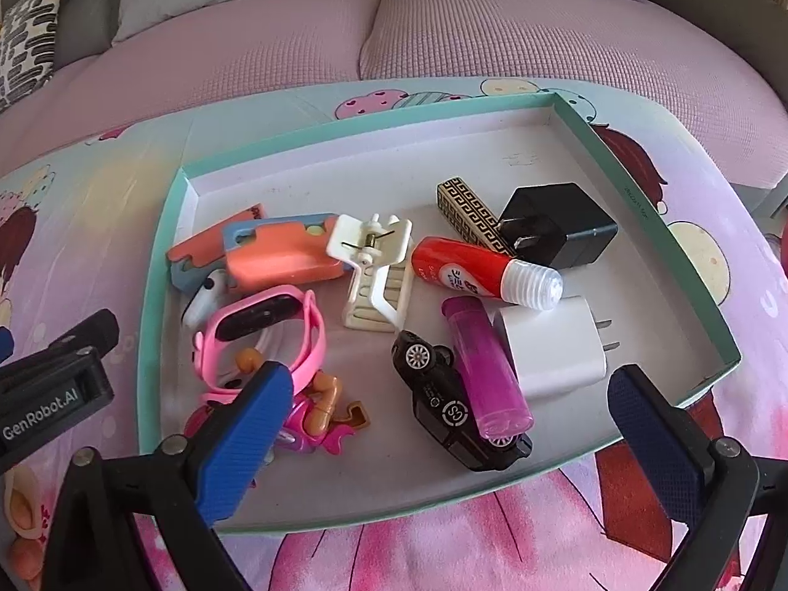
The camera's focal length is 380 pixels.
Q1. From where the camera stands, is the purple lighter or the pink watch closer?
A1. the purple lighter

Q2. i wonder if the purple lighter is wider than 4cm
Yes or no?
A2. no

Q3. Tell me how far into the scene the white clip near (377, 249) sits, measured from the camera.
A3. 16.3cm

